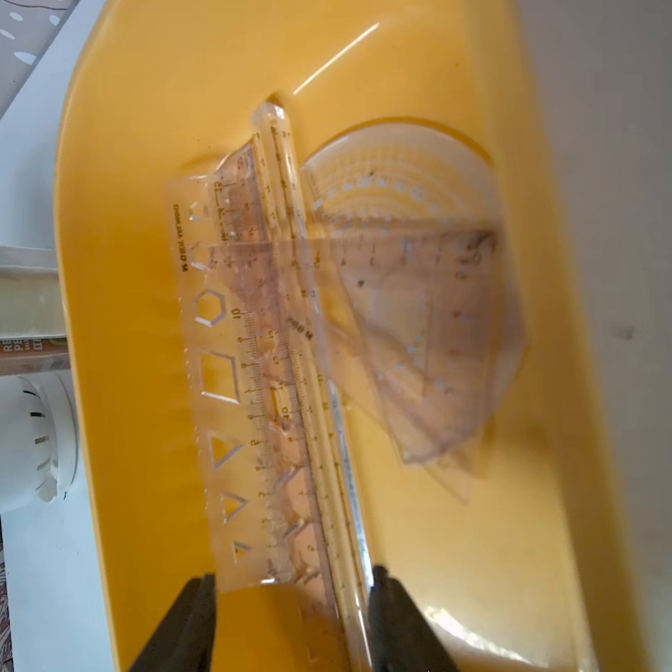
If I crop a thin strip at a time from the left side, which of the stencil ruler @ <238, 392> or the tinted set square @ <431, 354> stays in the picture longer?
Answer: the tinted set square
If you rotated the image a half turn, which side of the stencil ruler @ <238, 392> would the tinted set square @ <431, 354> be on, left or right?
Answer: left
Looking from the bottom of the picture upward, is the tinted set square @ <431, 354> seen earlier than the protractor @ <406, 180>?
Answer: yes
